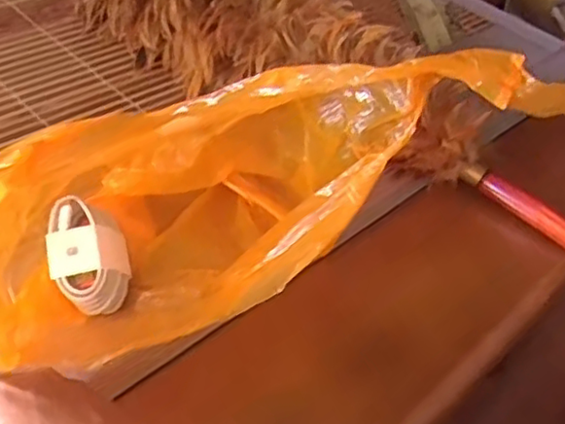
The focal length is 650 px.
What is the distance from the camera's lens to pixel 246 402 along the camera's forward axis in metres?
0.507

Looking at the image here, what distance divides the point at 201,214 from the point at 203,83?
0.628ft

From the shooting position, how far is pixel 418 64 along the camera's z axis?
423 millimetres

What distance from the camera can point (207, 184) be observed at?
1.814 feet

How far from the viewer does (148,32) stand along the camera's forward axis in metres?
0.735

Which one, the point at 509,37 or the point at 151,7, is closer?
the point at 151,7

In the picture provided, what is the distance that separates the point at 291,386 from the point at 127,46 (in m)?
0.444

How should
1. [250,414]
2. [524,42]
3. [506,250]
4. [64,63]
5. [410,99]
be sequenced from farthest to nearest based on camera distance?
[524,42]
[64,63]
[506,250]
[250,414]
[410,99]

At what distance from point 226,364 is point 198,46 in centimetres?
34.8

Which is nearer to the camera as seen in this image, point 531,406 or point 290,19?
point 290,19

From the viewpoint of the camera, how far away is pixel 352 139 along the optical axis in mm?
463

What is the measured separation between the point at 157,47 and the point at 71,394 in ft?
1.606

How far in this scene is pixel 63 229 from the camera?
49.1 centimetres

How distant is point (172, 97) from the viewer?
0.699 meters

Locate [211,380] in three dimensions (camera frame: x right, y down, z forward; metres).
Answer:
(-0.056, 0.133, 0.511)

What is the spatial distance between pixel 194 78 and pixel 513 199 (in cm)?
35.0

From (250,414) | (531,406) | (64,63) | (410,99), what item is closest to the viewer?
(410,99)

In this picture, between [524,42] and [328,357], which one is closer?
[328,357]

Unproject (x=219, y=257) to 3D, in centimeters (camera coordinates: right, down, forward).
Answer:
(-5.0, 3.6, 51.3)

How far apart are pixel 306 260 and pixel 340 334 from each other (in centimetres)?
12.4

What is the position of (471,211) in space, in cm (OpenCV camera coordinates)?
(18.8, 0.0, 65.3)

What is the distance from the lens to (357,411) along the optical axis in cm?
49.8

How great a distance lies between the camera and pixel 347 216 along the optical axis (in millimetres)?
428
